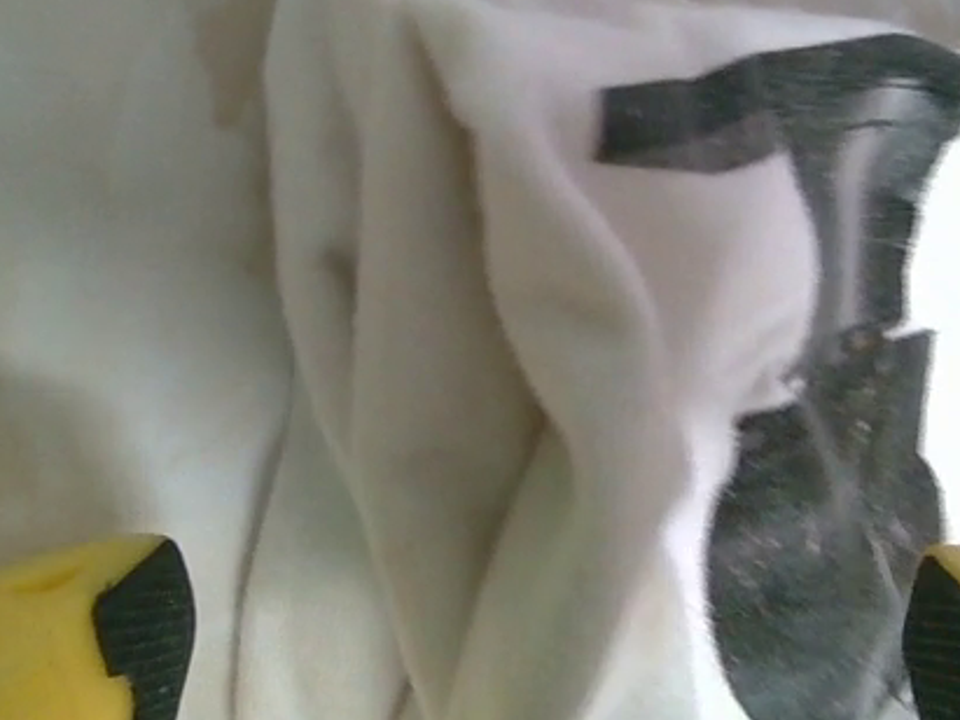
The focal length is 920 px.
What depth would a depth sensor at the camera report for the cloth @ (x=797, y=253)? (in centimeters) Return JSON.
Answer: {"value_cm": 11.5}
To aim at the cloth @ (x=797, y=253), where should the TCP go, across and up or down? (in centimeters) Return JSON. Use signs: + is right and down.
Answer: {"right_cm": 3.1, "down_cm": -2.1}
